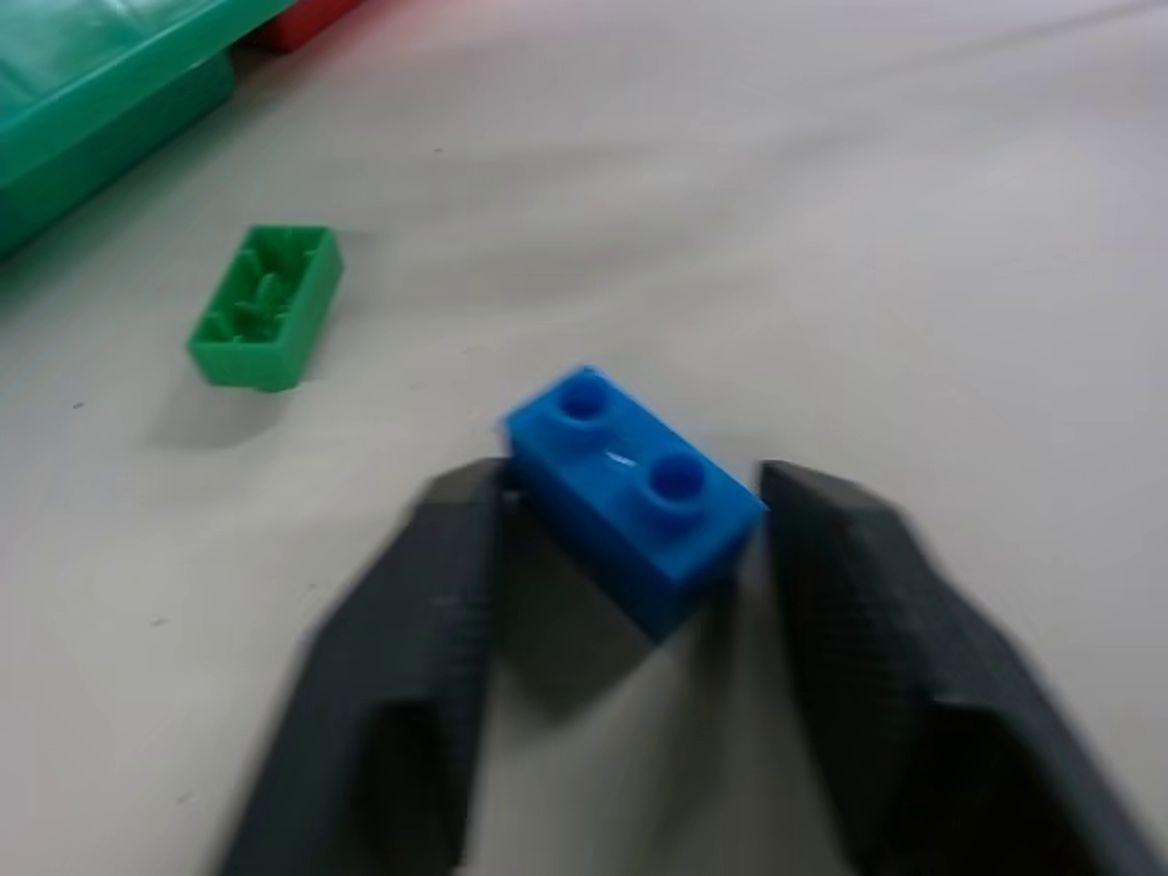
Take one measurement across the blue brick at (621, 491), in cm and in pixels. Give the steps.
Real span ≈ 2.1 cm
Edge pixels: (570, 543), (678, 435)
Span in pixels = √((678 − 570)² + (543 − 435)²) = 153 px
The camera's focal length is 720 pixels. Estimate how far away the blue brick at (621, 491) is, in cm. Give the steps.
Depth = focal length × real span / span in pixels = 720 × 2.1 / 153 = 9.9 cm
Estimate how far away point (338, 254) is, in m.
0.145
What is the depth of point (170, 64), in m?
0.143
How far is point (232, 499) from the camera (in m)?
0.119
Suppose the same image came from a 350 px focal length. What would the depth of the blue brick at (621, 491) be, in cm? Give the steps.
Depth = focal length × real span / span in pixels = 350 × 2.1 / 153 = 4.8 cm
